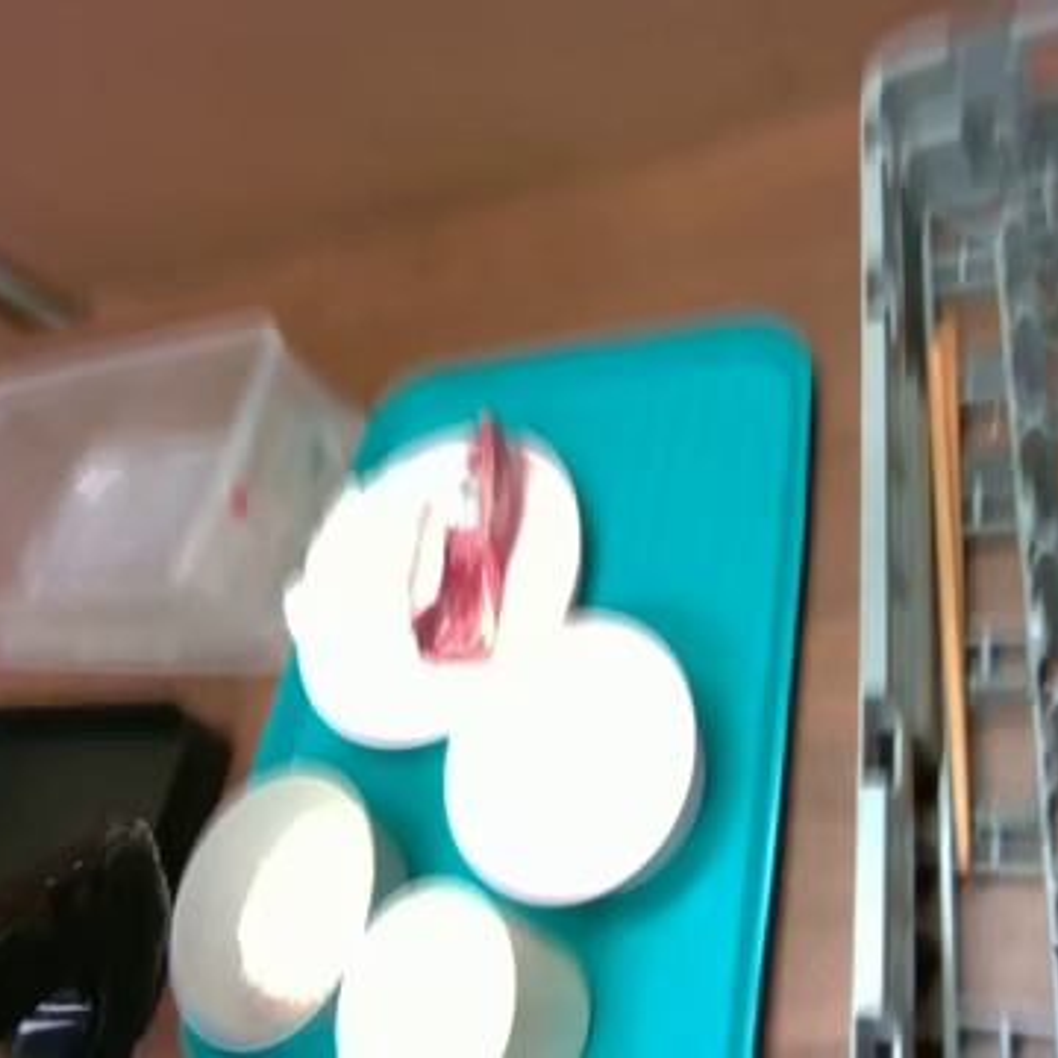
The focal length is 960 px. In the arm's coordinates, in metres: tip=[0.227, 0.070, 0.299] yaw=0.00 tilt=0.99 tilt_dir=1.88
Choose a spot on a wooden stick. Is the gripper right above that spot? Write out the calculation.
Wooden stick: at (947, 401)
Spot straight below the gripper: (970, 997)
Offset right in the picture ≈ 0.029 m (as if seen from straight overhead; perspective puts the point's pixel left of the landing spot)
Offset up in the picture ≈ 0.250 m
Picture right, in the arm's axes = (cos(yaw), sin(yaw)) = (cos(0.00), sin(0.00)) = (1.000, 0.000)
Picture up, in the arm's axes = (-sin(yaw), cos(yaw)) = (0.000, 1.000)
Move = offset right × picture right + offset up × picture up = 0.029 × (1.000, 0.000) + 0.250 × (0.000, 1.000) = (0.029, 0.250) m
Goal = tip + move = (0.227, 0.070) + (0.029, 0.250) = (0.256, 0.320) m
Distance to move = √(0.029² + 0.250²) = 0.252 m
Lined up (within 0.02 m)? 0.252 ≥ 0.02, so no
